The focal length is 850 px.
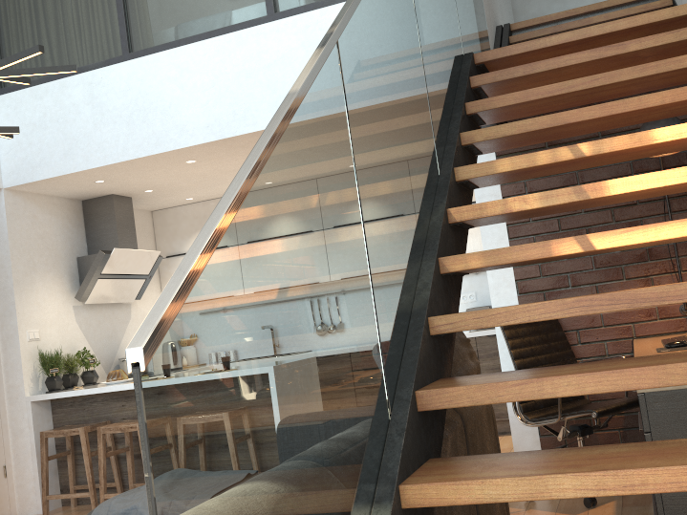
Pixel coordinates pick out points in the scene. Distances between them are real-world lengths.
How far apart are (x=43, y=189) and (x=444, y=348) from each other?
4.86m

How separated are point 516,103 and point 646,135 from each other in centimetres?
75

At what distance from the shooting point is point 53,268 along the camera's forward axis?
21.9ft

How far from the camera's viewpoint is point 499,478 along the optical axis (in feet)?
5.82

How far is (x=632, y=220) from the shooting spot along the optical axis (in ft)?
15.9

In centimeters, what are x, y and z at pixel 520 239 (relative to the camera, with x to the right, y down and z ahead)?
(105, -11, 504)

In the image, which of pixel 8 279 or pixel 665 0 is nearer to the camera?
pixel 665 0

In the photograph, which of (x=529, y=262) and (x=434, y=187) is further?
(x=434, y=187)

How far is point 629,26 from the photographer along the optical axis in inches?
153

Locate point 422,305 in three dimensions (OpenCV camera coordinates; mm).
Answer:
(222, 134, 2379)

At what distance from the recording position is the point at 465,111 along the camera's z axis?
3.60 metres

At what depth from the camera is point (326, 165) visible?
1857mm

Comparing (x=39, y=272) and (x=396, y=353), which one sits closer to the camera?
(x=396, y=353)

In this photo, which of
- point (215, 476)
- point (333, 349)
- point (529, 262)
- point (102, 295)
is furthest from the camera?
point (102, 295)

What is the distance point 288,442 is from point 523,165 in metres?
1.87

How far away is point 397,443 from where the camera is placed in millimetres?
1931

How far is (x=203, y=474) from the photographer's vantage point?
115 centimetres

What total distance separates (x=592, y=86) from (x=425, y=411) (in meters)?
1.86

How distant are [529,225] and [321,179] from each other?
3.41 meters

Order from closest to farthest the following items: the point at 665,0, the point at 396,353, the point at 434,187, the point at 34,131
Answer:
the point at 396,353, the point at 434,187, the point at 665,0, the point at 34,131

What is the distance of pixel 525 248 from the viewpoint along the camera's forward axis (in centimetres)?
251

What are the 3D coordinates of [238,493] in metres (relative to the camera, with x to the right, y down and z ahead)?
(-0.15, 0.34, 1.24)

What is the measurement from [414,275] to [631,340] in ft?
9.16
